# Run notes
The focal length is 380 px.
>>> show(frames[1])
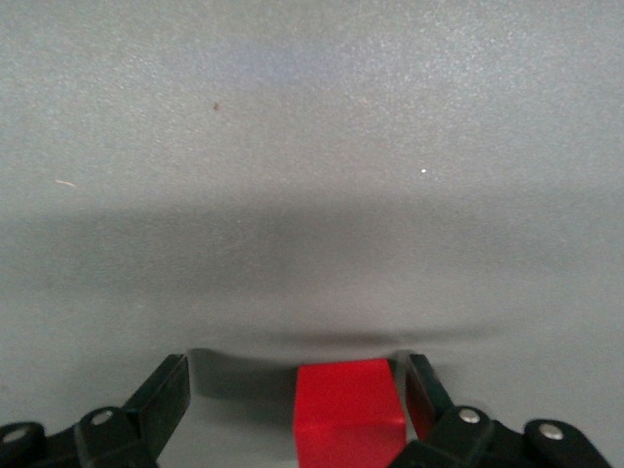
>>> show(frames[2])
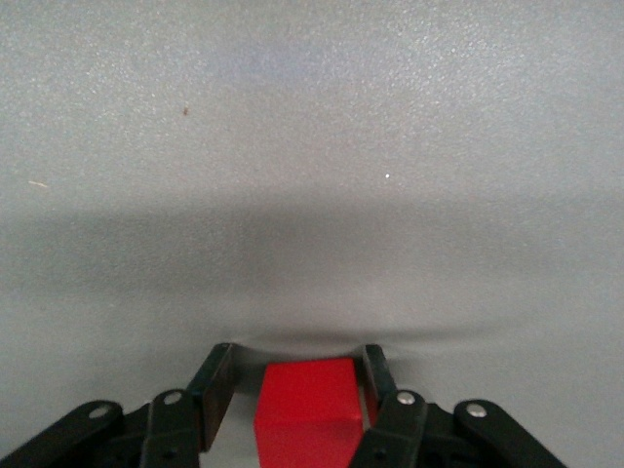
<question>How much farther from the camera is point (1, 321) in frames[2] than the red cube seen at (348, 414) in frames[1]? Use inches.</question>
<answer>0.9 inches</answer>
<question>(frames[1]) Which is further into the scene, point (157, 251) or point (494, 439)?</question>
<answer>point (157, 251)</answer>
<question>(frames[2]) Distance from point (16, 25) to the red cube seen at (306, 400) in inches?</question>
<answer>about 6.5 inches</answer>
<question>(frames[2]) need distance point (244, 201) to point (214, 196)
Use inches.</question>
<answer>about 0.5 inches</answer>
